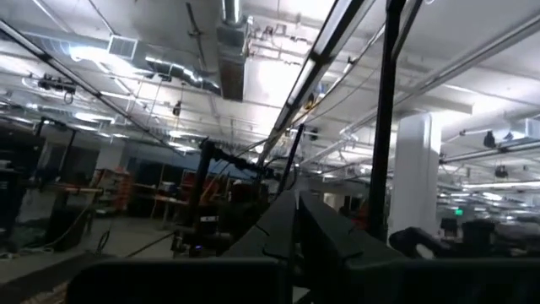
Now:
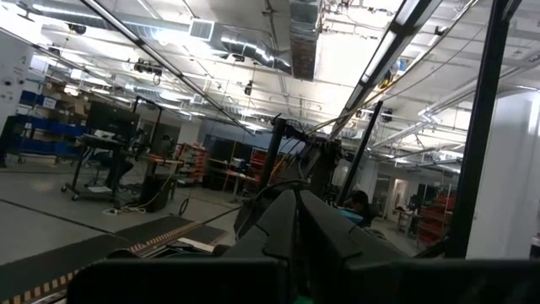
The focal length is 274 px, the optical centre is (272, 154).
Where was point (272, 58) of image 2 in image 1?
[200, 79]
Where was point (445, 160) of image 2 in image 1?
[365, 173]
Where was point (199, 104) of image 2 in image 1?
[121, 125]
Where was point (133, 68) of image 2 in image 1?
[37, 85]
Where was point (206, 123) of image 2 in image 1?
[130, 146]
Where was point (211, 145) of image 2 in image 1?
[136, 169]
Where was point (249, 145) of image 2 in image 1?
[179, 167]
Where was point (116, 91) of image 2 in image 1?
[14, 110]
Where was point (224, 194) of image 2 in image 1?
[153, 222]
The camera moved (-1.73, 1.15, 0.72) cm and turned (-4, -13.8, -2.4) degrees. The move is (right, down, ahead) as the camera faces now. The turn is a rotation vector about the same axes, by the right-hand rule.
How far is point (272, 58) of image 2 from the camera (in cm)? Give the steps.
In image 1: (200, 79)
Lens distortion: small
Without the rotation = (200, 79) rotated by (4, 13.8, 2.4) degrees = (270, 59)
Parallax in x = 270 - 272 = -2 px, too small to triangulate
Depth ≈ 320.8 cm
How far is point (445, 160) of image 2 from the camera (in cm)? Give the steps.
In image 1: (365, 173)
Lens distortion: small
Without the rotation = (365, 173) rotated by (4, 13.8, 2.4) degrees = (446, 161)
Parallax in x = 446 - 445 = 1 px, too small to triangulate
Depth ≈ 440.0 cm
